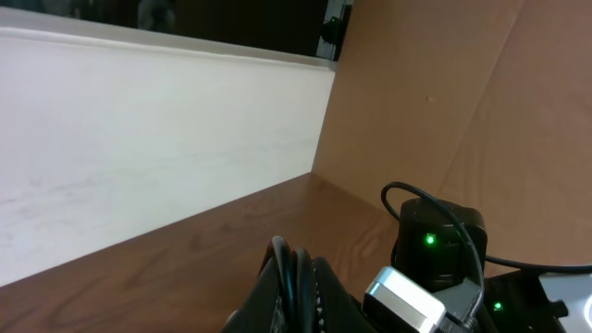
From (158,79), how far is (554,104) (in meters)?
0.815

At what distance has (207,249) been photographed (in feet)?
2.000

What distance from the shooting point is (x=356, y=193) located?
98.6cm

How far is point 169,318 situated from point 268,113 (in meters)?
0.499

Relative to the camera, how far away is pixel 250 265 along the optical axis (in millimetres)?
595

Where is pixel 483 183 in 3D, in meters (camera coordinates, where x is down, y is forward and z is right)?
(0.043, 0.765, 0.475)

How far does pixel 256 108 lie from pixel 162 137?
246 millimetres

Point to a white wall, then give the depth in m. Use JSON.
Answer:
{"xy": [139, 139], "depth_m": 0.516}

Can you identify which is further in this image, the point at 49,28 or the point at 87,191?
the point at 87,191

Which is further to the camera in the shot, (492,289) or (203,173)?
(203,173)

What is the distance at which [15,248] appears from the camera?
1.410 ft

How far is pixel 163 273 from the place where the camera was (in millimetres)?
527

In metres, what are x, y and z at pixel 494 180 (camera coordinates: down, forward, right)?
(0.035, 0.749, 0.493)

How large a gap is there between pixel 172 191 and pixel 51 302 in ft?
0.846

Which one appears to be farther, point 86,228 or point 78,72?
point 86,228

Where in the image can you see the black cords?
(298, 271)

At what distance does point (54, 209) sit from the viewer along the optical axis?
45.0 centimetres

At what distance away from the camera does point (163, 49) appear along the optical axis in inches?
19.26

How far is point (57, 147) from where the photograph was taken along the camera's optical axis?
1.386 feet
